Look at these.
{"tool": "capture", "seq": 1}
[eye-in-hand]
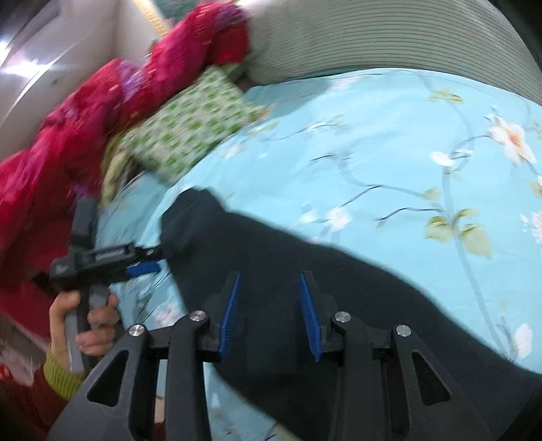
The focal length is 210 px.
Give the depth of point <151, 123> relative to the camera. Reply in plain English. About 43.7 cm from the camera.
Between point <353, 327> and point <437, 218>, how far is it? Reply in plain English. 15.7 cm or so.
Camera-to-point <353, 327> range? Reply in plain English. That's 6.9 cm.
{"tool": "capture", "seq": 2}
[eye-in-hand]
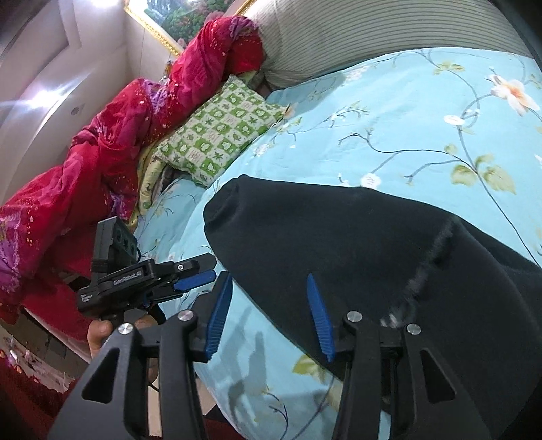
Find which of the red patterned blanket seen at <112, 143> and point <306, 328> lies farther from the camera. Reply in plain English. Probably the red patterned blanket seen at <112, 143>.
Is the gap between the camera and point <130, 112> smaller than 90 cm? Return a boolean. True
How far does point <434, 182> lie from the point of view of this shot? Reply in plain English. Approximately 15.8 cm.
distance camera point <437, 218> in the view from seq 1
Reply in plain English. The camera is 15.0 cm from point <437, 218> in the view from seq 1.
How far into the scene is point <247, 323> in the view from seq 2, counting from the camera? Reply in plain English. Depth: 20.1 cm.
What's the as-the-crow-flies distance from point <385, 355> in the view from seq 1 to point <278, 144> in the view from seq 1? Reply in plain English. About 35.9 cm apart.
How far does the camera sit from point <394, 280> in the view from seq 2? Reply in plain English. About 13.1 cm.
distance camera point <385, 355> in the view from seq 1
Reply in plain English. About 6.3 cm from the camera.
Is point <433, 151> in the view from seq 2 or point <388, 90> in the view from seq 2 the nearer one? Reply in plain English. The nearer one is point <433, 151> in the view from seq 2.
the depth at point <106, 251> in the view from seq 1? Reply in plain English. The depth is 18.1 cm.
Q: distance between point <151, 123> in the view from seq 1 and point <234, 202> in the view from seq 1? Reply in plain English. Approximately 36.5 cm.
